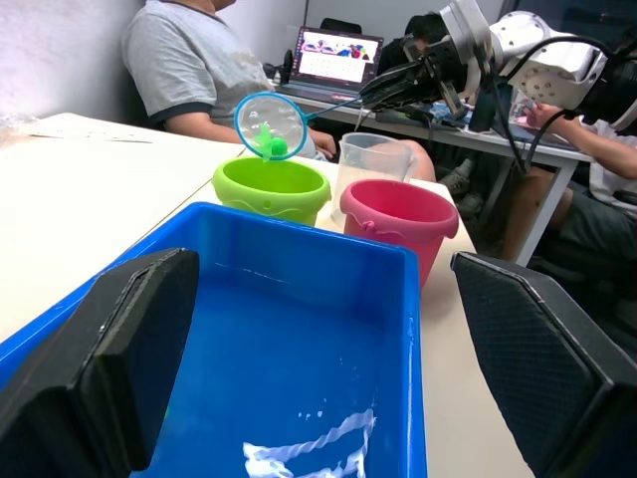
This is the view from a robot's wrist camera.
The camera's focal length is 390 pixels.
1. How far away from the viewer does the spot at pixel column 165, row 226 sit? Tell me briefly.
The spot at pixel column 165, row 226 sits about 29.5 centimeters away.
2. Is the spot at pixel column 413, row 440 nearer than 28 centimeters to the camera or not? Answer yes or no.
Yes
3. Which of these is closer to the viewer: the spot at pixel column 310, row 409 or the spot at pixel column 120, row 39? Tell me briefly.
It looks like the spot at pixel column 310, row 409 is nearer.
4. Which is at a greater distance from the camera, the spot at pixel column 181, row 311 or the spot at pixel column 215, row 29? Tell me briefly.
That would be the spot at pixel column 215, row 29.
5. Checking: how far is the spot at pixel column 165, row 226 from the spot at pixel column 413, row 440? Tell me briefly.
22.4 centimeters
